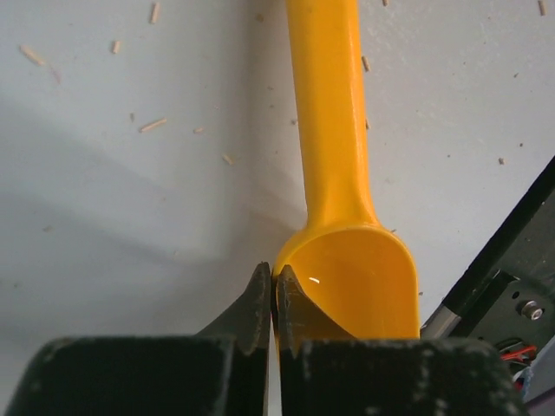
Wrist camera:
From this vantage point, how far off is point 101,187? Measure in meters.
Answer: 0.134 m.
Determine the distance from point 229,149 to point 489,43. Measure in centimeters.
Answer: Looks like 13.7 cm.
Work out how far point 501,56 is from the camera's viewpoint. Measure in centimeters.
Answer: Approximately 16.9 cm.
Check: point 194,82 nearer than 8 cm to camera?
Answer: No.
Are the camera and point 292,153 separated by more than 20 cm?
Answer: No.
